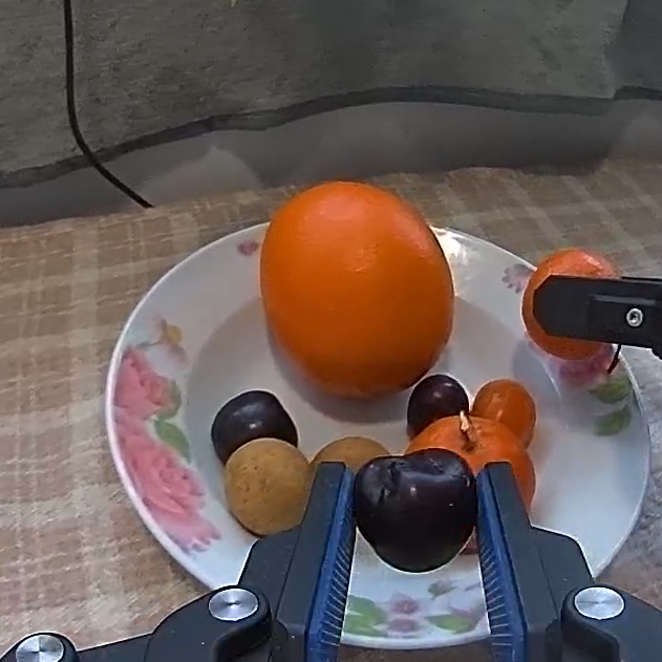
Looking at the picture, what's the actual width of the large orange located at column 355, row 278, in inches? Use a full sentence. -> In reality, the large orange located at column 355, row 278 is 2.5 inches wide.
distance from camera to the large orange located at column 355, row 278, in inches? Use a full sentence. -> The depth of the large orange located at column 355, row 278 is 7.8 inches.
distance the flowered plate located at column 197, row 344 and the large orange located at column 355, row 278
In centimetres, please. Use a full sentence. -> The distance from the flowered plate located at column 197, row 344 to the large orange located at column 355, row 278 is 6.4 centimetres.
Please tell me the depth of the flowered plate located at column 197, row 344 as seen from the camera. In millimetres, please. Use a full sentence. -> Along the camera's viewing axis, the flowered plate located at column 197, row 344 is 217 millimetres out.
